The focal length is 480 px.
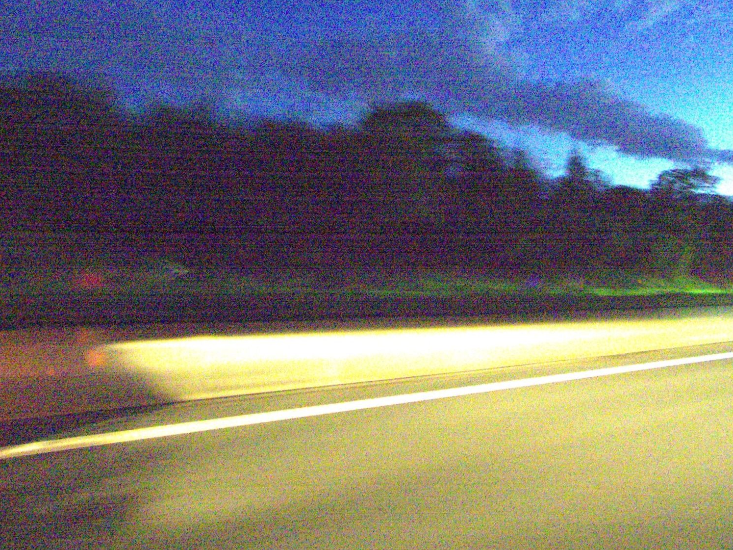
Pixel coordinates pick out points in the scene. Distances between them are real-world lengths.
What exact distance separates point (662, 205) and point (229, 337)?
69954mm

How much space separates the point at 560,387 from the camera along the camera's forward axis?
20.9 ft

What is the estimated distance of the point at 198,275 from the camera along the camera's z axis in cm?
2702

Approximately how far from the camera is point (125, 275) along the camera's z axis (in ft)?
82.9

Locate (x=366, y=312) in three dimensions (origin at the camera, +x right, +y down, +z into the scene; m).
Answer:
(0.00, 0.56, 7.43)

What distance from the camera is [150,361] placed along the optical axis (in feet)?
18.7

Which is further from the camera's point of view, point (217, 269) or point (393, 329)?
point (217, 269)

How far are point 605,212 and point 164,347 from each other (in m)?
50.7

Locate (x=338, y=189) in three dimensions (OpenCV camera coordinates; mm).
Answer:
(-1850, -5545, 32838)

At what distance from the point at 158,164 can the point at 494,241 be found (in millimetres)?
24348

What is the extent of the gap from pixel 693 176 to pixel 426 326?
257 ft

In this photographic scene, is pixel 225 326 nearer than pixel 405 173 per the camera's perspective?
Yes

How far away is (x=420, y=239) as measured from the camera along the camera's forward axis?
35199mm

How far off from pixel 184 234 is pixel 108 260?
416 centimetres

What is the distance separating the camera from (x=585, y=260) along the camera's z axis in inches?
1732

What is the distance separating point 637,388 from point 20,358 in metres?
7.40

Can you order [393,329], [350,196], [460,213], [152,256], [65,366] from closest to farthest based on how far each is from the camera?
[65,366]
[393,329]
[152,256]
[350,196]
[460,213]

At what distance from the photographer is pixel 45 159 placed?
79.7 ft

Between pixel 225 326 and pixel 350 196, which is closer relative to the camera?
pixel 225 326

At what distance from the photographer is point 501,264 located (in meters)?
39.6

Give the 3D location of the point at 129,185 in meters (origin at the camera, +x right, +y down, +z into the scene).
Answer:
(-13.14, -4.76, 27.45)

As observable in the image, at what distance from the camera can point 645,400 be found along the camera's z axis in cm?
577

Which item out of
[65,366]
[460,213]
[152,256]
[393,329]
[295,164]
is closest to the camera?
[65,366]
